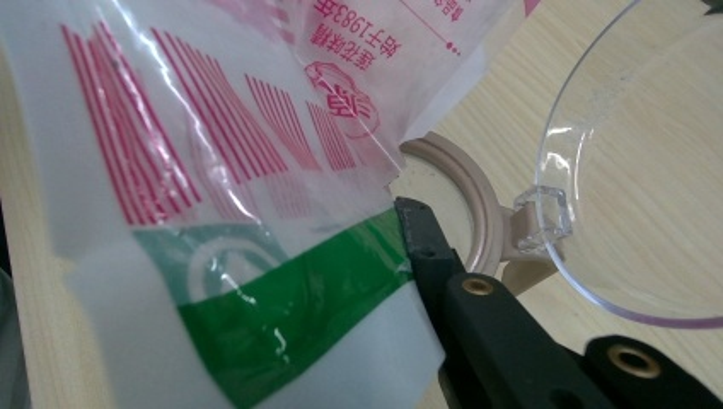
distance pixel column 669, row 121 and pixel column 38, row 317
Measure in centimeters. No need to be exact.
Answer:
43
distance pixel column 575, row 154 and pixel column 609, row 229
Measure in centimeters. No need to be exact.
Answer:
15
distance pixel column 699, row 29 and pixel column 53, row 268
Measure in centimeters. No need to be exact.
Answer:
29
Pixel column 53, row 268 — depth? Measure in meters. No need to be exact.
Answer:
0.20
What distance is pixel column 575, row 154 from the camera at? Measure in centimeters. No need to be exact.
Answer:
11
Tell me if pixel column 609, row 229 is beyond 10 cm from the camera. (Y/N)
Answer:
Y
